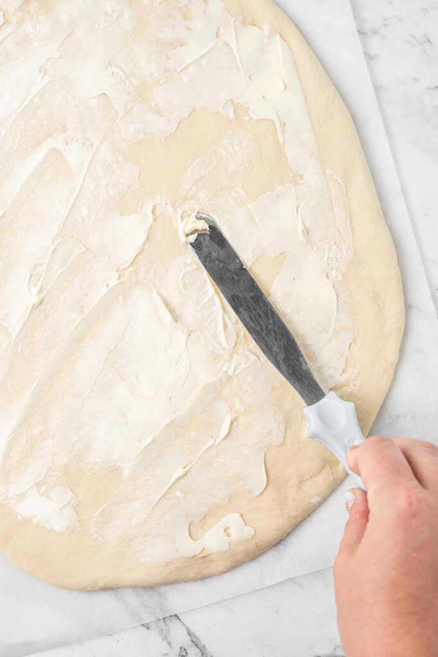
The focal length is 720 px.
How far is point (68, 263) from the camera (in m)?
0.401
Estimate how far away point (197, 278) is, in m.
0.402
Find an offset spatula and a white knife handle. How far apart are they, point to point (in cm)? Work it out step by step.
Offset spatula: at (277, 344), depth: about 38.7 cm
White knife handle: at (334, 428), depth: about 36.6 cm
Gap in the image plane: about 5.0 cm
Depth gap = 38.7 - 36.6 = 2.1 cm
Straight-line distance = sqrt(gap in the image plane^2 + depth gap^2) = sqrt(5.0^2 + 2.1^2) = 5.4 cm
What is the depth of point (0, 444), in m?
0.403
